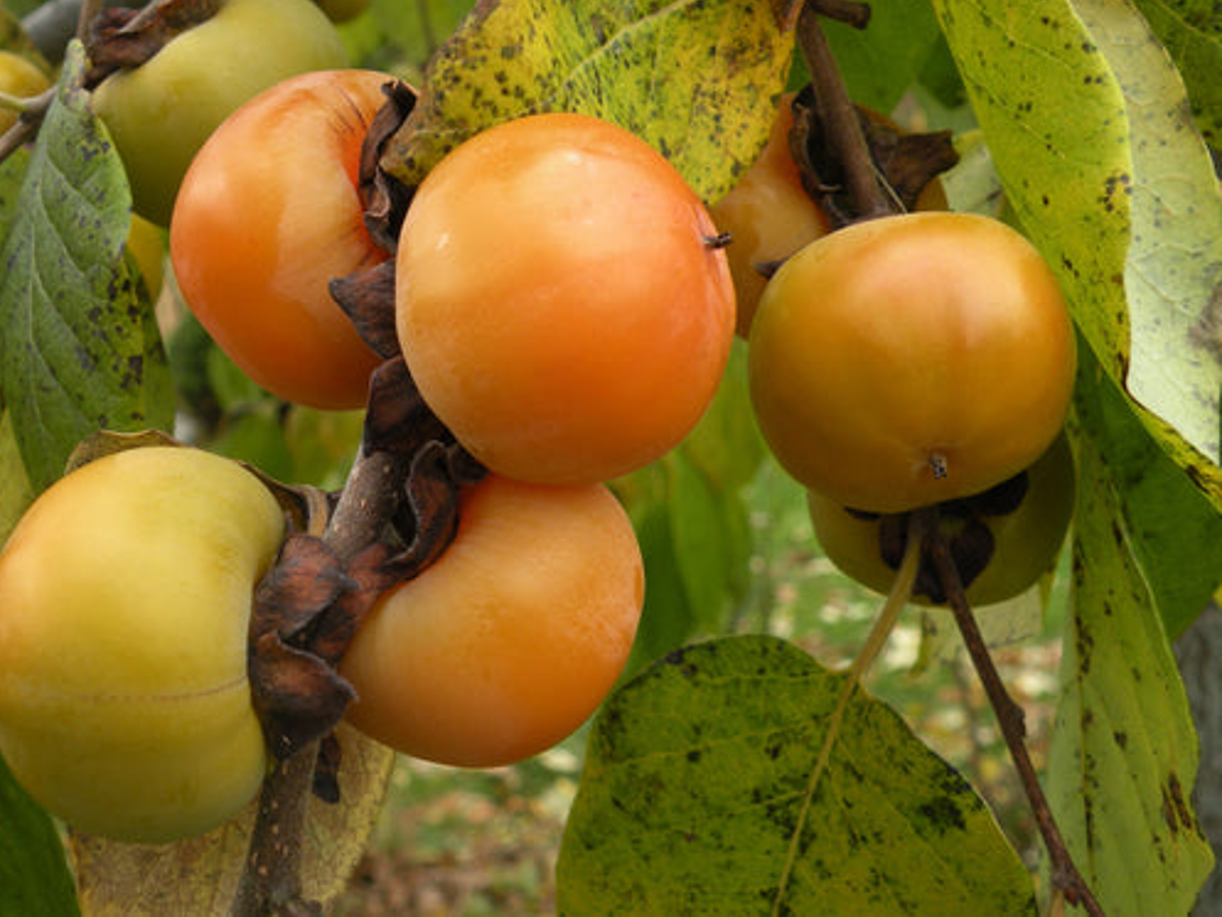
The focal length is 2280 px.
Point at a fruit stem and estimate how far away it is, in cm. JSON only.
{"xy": [842, 119], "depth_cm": 39.8}
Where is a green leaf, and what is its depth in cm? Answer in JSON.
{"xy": [77, 296], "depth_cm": 42.3}
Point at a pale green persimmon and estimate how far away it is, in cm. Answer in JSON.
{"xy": [129, 645], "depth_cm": 32.8}
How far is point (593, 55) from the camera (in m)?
0.35
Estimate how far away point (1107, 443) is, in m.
0.43
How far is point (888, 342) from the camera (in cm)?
35.9
